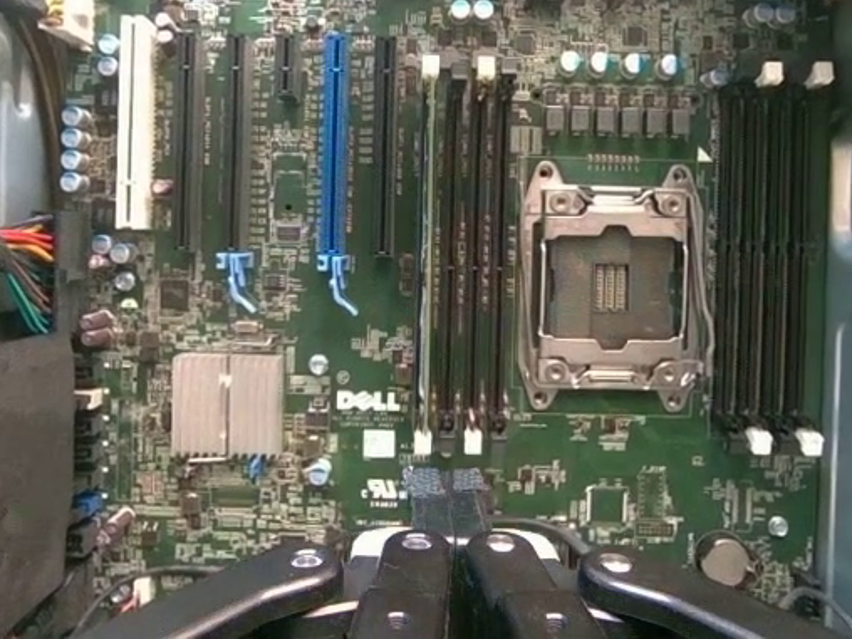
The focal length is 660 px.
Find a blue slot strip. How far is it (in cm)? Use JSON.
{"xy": [332, 260], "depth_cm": 26.7}
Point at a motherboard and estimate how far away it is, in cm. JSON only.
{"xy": [418, 193], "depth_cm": 27.9}
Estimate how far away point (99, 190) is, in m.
0.279
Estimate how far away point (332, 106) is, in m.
0.270
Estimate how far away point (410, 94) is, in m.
0.279
